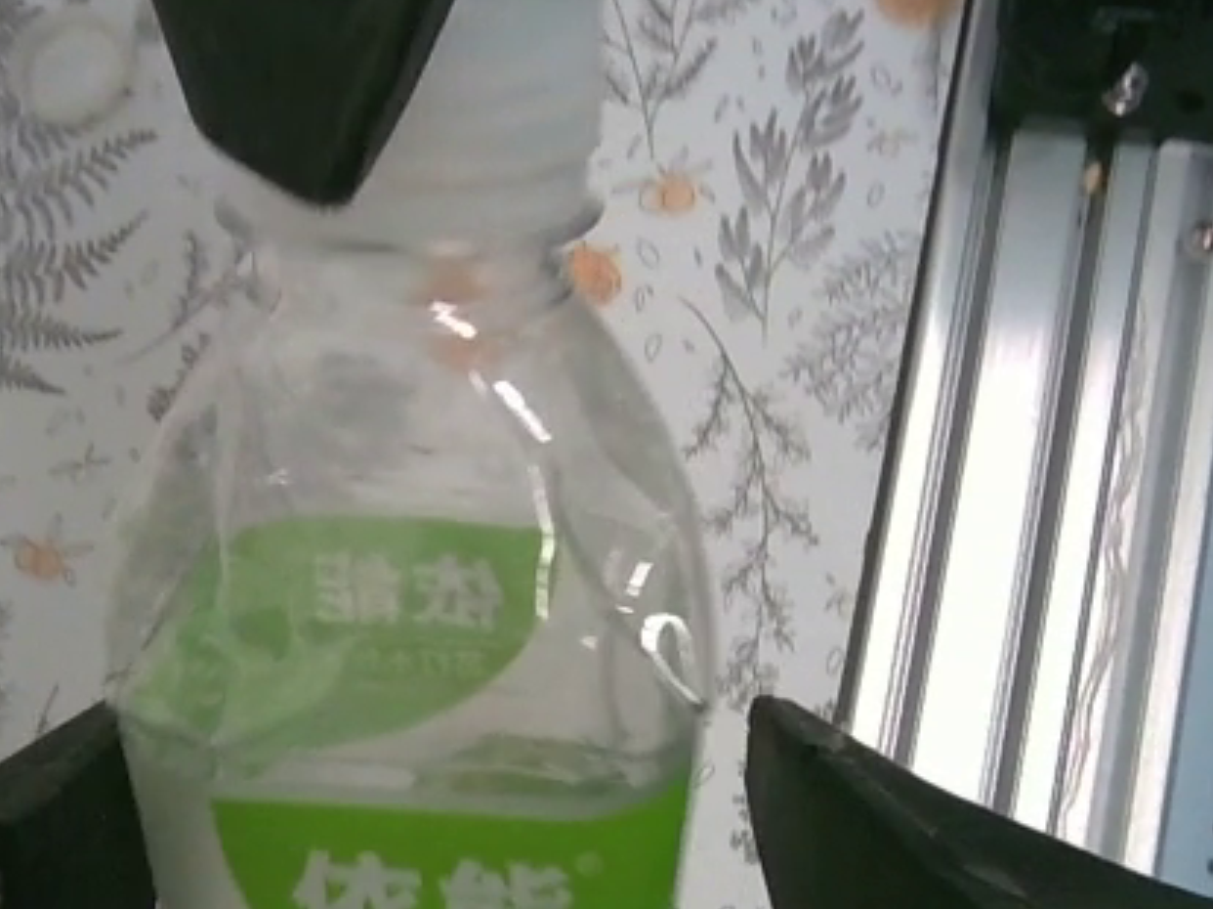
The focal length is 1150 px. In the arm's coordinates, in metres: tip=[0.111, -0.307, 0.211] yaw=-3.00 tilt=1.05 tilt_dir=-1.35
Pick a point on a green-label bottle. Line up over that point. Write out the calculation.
Green-label bottle: at (429, 889)
Going straight down, the gripper lands at: (455, 716)
Gap right in the image ≈ 0.005 m, ignoring height (the point only appears left of the landing spot because of the viewpoint)
Gap up in the image ≈ -0.018 m
Image right, in the arm's axes = (cos(yaw), sin(yaw)) = (cos(-3.00), sin(-3.00)) = (-0.990, -0.141)
Image up, in the arm's axes = (-sin(yaw), cos(yaw)) = (0.141, -0.990)
Move = gap right × image right + gap up × image up = 0.005 × (-0.990, -0.141) + (-0.018) × (0.141, -0.990) = (-0.007, 0.017) m
Goal = tip + move = (0.111, -0.307) + (-0.007, 0.017) = (0.104, -0.290) m
Distance to move = √((-0.007)² + 0.017²) = 0.018 m
Lined up already (within 0.02 m)? 0.018 < 0.02, so yes
